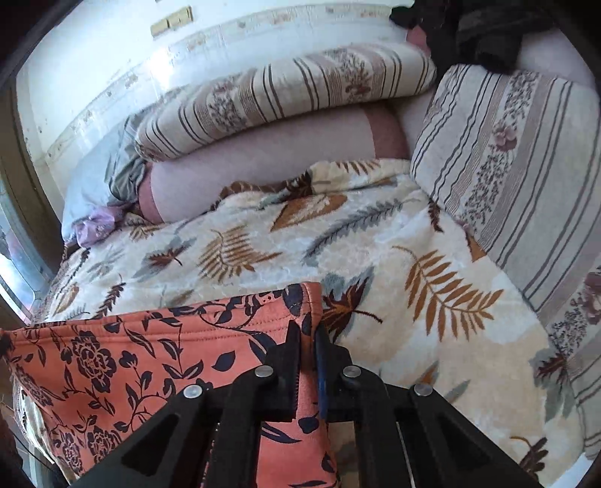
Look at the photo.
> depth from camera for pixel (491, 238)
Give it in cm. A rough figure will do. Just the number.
28
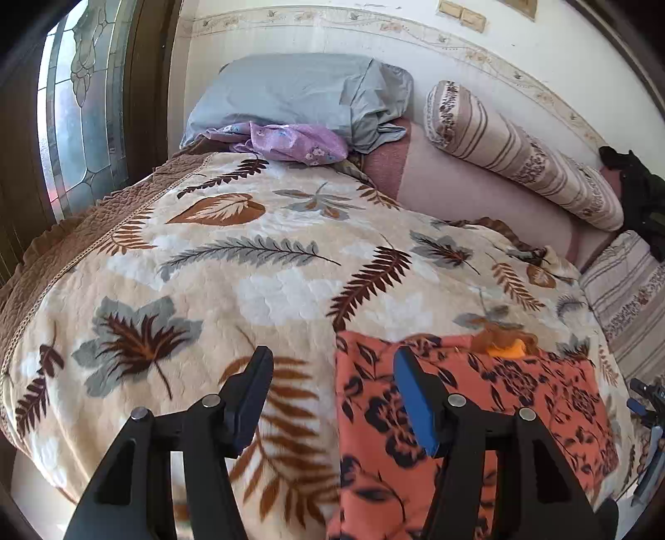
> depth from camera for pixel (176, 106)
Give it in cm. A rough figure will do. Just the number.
72
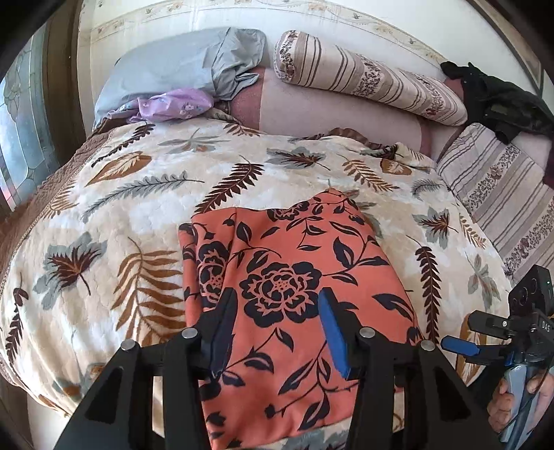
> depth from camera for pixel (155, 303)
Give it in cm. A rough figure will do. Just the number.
19
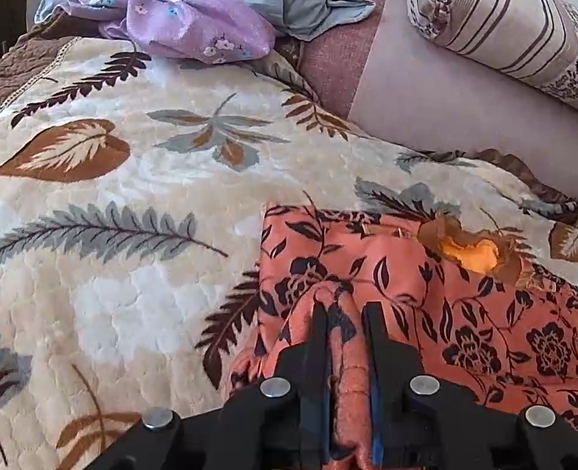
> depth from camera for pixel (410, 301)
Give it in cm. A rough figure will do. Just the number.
33
